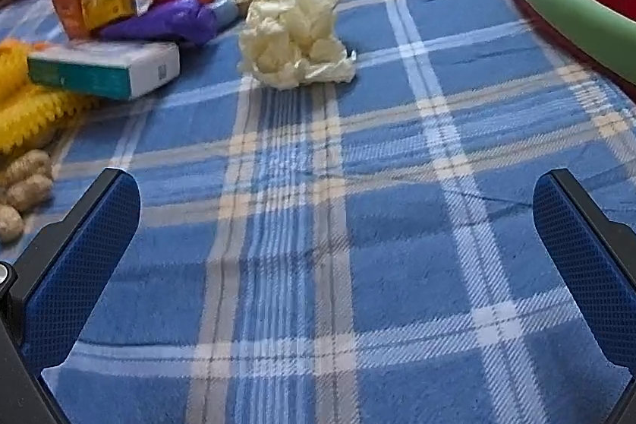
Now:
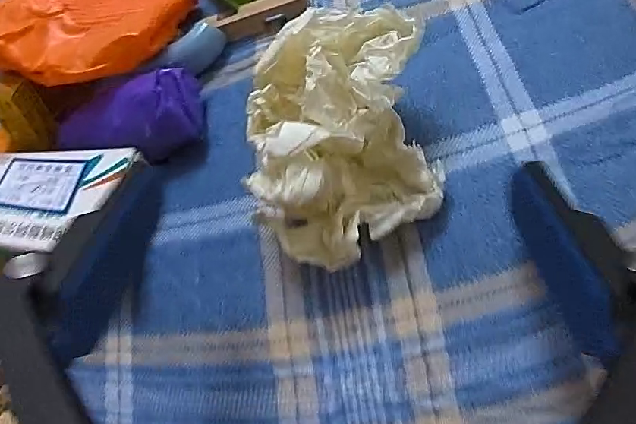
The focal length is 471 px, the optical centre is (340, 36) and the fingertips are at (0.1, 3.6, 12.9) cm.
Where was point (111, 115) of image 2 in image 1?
[153, 20]
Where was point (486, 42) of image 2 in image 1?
[400, 14]
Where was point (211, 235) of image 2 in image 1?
[207, 99]
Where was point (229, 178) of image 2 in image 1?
[224, 75]
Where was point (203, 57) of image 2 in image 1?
[221, 16]
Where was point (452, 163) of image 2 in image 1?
[364, 63]
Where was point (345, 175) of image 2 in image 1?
[297, 52]
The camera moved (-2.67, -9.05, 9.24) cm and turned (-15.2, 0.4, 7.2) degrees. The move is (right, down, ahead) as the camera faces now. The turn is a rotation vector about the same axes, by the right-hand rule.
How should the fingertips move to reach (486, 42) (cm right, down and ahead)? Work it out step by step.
Match in image 1: (400, 14)
Lens distortion: small
Corrected for the turn = (400, 14) rotated by (15.2, -0.4, -7.2) degrees = (388, -123)
Shift in y = -123 - 42 = -165 px
Pixels from centre = -123 - 36 = -159 px
Depth = (focal length * move down - pixels from centre * move ahead) / shift = (471 * (-9.05) - (-159) * 9.24) / (-165) = (-4262.55 - (-1469.16)) / (-165) = -2793.39 / (-165) = 16.9 cm
Right of the camera ≈ 5.4 cm
Down from the camera ≈ 0.2 cm
From the fingertips = (right, down, depth) - fingertips = (5.4, 0.2, 16.9) - (0.1, 3.6, 12.9) = (5.3, -3.4, 4.0) cm
Would closing now pinch that exact spot? no
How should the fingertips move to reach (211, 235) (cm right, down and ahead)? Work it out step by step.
Match in image 1: (207, 99)
Lens distortion: large, but it has little effect on this depth
Corrected for the turn = (207, 99) rotated by (15.2, -0.4, -7.2) degrees = (205, -10)
Shift in y = -10 - 235 = -245 px
Pixels from centre = -10 - 36 = -46 px
Depth = (focal length * move down - pixels from centre * move ahead) / shift = (471 * (-9.05) - (-46) * 9.24) / (-245) = (-4262.55 - (-425.04)) / (-245) = -3837.51 / (-245) = 15.7 cm
Right of the camera ≈ -4.7 cm
Down from the camera ≈ 7.3 cm
From the fingertips = (right, down, depth) - fingertips = (-4.7, 7.3, 15.7) - (0.1, 3.6, 12.9) = (-4.8, 3.7, 2.8) cm
Would closing now pinch that exact spot? no
